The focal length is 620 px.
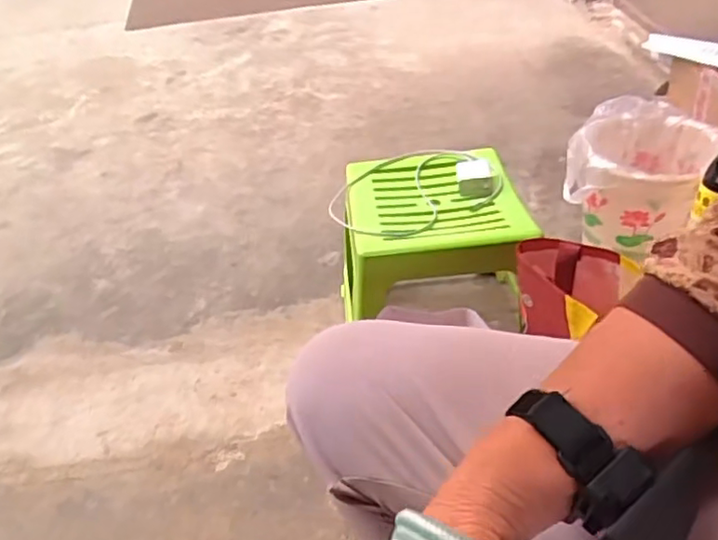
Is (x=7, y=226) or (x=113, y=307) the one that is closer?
(x=113, y=307)

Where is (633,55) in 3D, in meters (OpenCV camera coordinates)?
(0.726, -0.566, 1.726)

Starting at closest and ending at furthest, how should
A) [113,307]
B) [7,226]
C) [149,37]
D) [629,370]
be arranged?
[629,370] → [113,307] → [7,226] → [149,37]

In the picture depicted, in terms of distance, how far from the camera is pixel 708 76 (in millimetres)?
1133

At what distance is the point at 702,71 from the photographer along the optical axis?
1139 millimetres

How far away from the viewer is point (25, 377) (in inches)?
42.23

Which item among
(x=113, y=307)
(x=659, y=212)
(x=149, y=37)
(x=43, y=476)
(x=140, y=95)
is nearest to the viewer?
(x=43, y=476)

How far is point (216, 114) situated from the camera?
1739 mm

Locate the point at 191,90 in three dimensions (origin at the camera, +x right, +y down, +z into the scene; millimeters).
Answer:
(-492, -522, 1832)

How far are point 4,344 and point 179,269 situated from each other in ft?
1.173

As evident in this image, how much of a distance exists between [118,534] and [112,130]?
1257mm

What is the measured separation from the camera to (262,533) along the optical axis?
0.810 metres

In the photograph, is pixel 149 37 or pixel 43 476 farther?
pixel 149 37

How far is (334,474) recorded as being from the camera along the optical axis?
0.461 m

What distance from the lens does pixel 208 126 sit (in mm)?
1701

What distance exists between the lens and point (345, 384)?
455mm

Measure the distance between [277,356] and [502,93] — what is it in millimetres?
945

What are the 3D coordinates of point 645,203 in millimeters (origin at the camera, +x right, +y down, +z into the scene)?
(459, -105, 1031)

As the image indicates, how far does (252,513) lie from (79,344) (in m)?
0.514

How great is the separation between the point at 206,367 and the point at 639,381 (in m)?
0.856

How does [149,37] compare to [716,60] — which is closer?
[716,60]

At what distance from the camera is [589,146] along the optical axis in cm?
107.4

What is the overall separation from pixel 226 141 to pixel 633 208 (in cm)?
100.7
